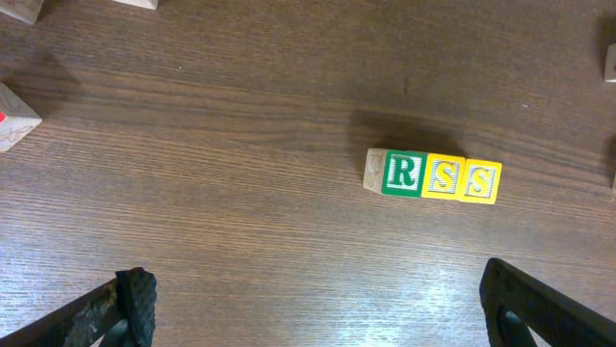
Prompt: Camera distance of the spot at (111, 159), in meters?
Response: Around 0.197 m.

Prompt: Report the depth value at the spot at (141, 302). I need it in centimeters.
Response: Around 8.2 cm.

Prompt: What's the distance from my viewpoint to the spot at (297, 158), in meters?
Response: Around 0.222 m.

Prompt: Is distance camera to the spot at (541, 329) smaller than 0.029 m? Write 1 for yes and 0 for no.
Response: 0

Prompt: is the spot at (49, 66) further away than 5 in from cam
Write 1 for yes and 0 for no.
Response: 1

